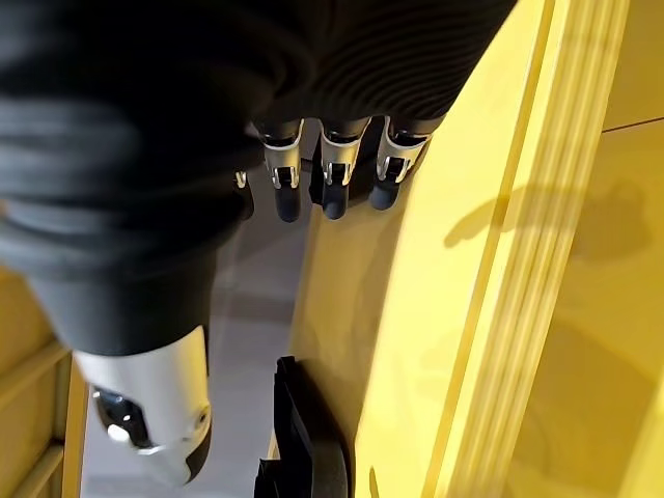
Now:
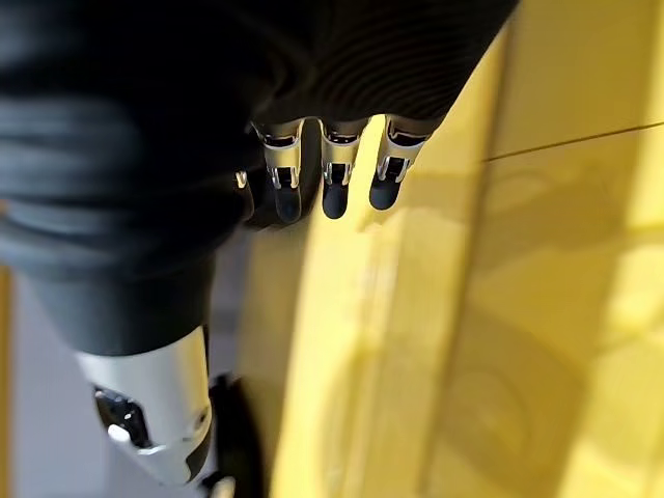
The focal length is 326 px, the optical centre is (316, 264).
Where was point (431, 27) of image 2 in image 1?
on the gripper
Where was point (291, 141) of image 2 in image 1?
on the gripper
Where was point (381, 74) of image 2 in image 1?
on the gripper
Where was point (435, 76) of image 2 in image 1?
on the gripper
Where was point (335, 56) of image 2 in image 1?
on the gripper
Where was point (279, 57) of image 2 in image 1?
on the gripper
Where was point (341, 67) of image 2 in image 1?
on the gripper
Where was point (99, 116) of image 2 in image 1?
on the gripper
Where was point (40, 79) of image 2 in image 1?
on the gripper
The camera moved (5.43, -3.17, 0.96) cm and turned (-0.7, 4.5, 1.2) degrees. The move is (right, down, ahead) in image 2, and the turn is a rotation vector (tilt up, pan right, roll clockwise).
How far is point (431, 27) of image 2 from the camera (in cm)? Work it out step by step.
In image 1: it moves with the camera, so can't triangulate
Depth by eye ≈ 6.2 cm
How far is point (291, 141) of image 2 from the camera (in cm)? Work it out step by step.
In image 1: it moves with the camera, so can't triangulate
Depth by eye ≈ 13.4 cm
